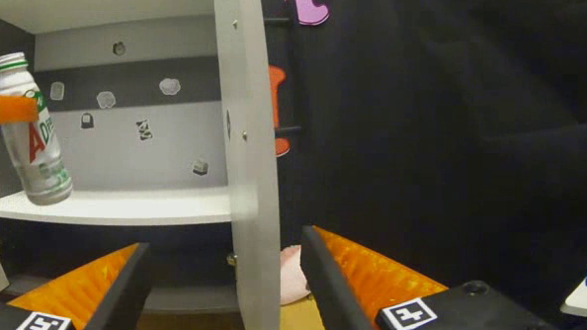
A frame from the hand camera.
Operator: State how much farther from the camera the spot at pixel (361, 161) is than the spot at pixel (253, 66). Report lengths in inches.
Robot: Around 33.2 inches
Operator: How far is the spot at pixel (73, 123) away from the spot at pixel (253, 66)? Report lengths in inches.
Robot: Around 26.4 inches
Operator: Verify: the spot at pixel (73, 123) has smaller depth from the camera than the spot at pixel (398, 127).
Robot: Yes
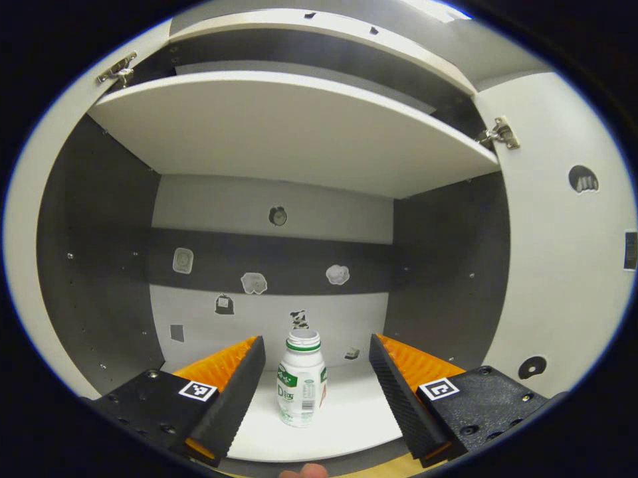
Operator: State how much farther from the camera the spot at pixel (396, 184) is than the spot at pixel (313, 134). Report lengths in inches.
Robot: Around 5.5 inches
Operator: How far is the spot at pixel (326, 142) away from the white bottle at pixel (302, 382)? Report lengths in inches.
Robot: Around 12.3 inches
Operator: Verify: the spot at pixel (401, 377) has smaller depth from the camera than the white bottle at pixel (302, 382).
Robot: Yes
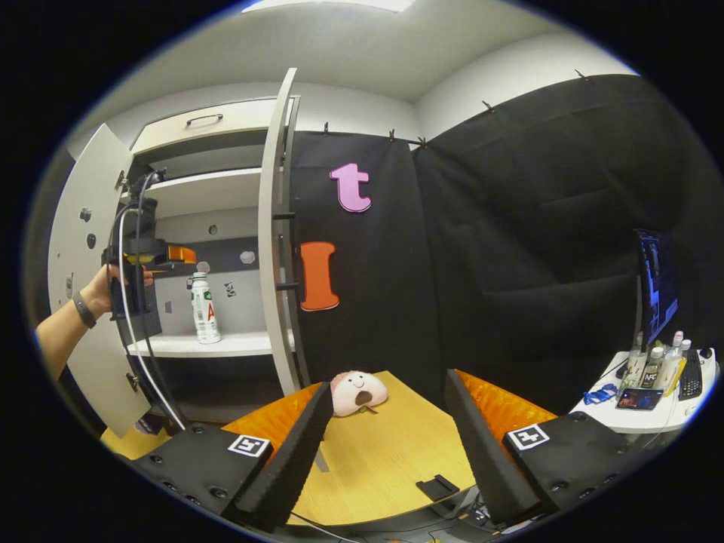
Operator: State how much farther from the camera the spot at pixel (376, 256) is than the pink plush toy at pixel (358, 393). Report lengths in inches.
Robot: Around 12.3 inches
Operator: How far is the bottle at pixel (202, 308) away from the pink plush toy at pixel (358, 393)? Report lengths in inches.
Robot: Around 23.9 inches
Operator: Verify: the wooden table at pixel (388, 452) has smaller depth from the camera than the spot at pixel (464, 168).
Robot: Yes
